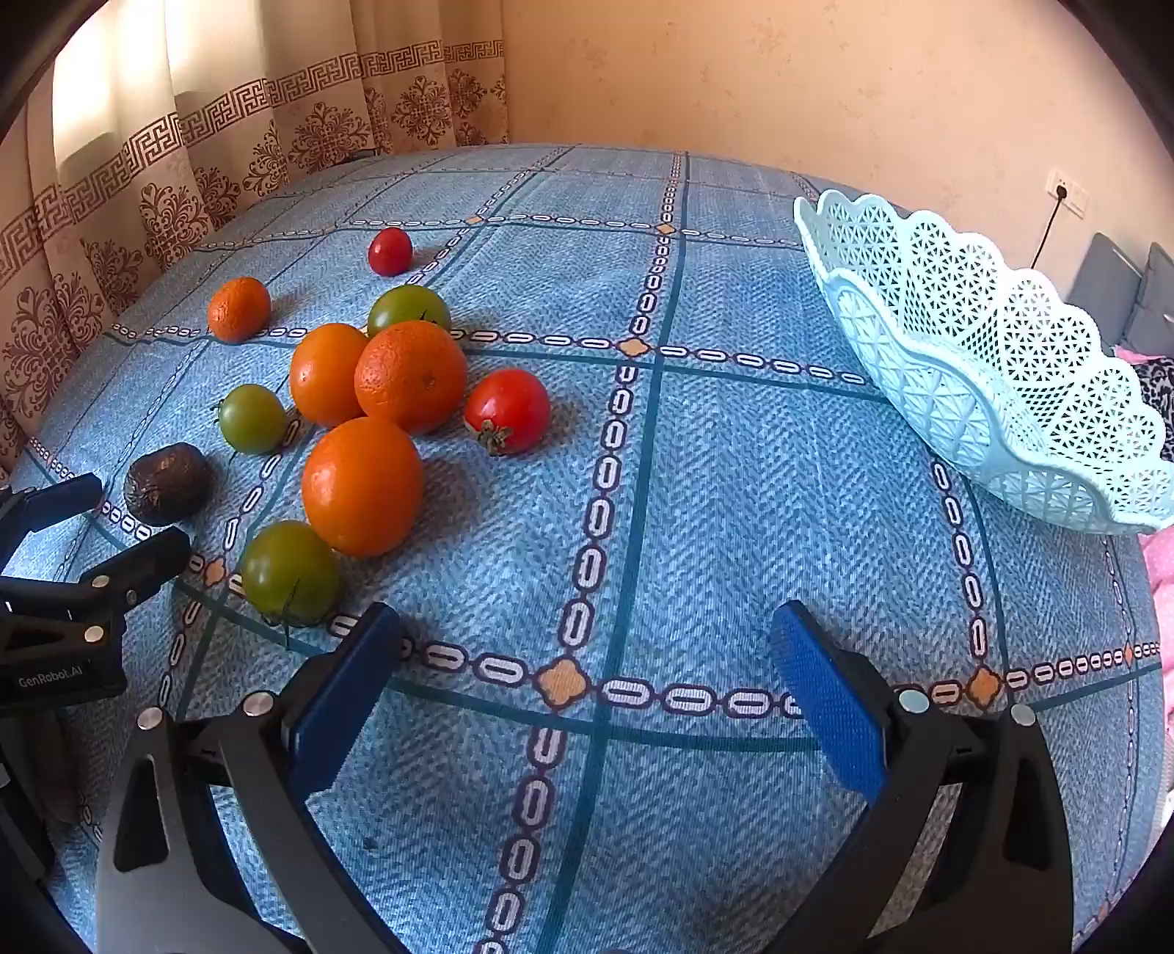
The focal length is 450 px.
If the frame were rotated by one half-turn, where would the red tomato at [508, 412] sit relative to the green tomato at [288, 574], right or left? left
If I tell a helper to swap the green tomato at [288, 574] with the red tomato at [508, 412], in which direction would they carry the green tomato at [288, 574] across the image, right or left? right
